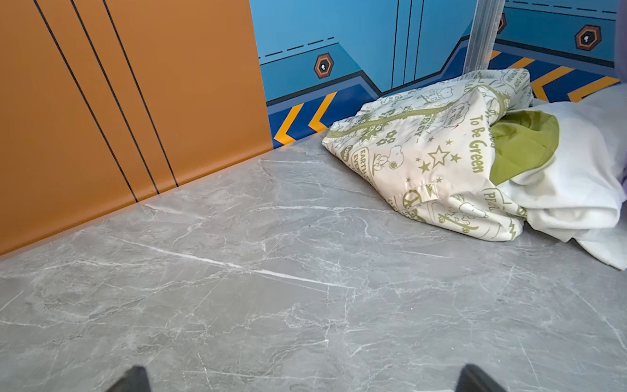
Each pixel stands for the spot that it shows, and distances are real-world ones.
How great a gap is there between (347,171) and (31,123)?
1.533ft

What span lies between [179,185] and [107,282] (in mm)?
225

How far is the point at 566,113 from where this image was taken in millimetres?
419

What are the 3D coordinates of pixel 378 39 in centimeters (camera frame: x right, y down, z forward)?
(13.6, -30.8, 67.9)

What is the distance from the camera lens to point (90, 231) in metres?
0.483

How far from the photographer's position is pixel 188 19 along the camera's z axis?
0.479 m

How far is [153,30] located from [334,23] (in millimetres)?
320

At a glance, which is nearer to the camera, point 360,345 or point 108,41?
point 360,345

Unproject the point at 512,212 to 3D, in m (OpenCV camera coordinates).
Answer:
(0.245, 0.019, 0.392)

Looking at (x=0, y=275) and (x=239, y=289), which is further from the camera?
(x=0, y=275)

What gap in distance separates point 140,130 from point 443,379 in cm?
52.9

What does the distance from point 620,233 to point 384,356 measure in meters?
0.354

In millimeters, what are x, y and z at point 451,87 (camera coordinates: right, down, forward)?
(214, -156, 497)

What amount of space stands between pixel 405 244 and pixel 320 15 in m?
0.419

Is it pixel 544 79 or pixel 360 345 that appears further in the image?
pixel 544 79

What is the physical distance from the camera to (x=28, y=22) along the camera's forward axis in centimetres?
39.0

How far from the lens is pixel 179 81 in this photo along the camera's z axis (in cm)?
51.0

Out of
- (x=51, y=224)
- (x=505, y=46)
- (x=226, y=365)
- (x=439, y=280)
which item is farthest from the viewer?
(x=505, y=46)

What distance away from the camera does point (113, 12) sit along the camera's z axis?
1.407ft

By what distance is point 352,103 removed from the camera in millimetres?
721

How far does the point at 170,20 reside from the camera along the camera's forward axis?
0.467 metres

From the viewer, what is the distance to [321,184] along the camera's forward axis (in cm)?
53.1

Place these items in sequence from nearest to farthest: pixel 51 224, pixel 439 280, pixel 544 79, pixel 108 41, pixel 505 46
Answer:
pixel 439 280 → pixel 108 41 → pixel 51 224 → pixel 544 79 → pixel 505 46
